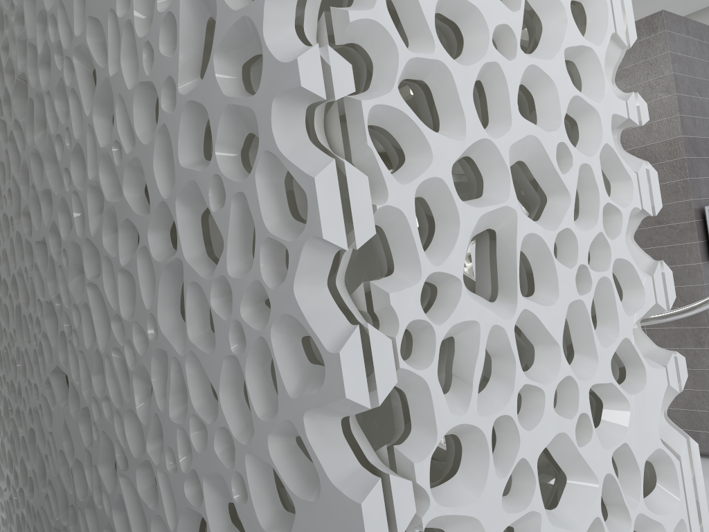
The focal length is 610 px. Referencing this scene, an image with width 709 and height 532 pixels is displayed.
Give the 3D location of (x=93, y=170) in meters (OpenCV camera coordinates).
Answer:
(-0.86, -0.31, 2.01)

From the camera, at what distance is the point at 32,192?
2662 millimetres

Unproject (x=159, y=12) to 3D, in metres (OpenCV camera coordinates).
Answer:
(-0.46, -0.60, 1.45)

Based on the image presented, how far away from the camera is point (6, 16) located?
2.71 metres

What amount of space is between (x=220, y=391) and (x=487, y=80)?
95 cm

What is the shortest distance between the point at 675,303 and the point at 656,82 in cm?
142

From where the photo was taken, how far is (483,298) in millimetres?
1425

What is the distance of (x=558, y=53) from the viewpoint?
156 cm

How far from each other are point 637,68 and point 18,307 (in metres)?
3.96

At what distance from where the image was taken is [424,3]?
4.13 ft

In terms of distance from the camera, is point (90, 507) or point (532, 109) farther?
point (90, 507)

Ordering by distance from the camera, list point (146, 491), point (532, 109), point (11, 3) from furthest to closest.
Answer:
point (11, 3), point (146, 491), point (532, 109)

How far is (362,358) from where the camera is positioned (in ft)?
3.51

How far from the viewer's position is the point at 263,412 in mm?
1289

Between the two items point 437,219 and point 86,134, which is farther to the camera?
point 86,134

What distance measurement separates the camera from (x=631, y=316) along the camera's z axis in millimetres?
1649

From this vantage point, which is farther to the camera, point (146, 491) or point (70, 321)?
point (70, 321)

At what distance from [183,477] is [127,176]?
850 millimetres

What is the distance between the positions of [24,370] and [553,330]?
289cm

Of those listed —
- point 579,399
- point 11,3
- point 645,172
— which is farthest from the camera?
point 11,3

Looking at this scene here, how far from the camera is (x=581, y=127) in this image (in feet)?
5.48

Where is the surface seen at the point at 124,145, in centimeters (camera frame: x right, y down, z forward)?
(-65, -34, 174)

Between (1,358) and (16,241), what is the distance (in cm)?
116
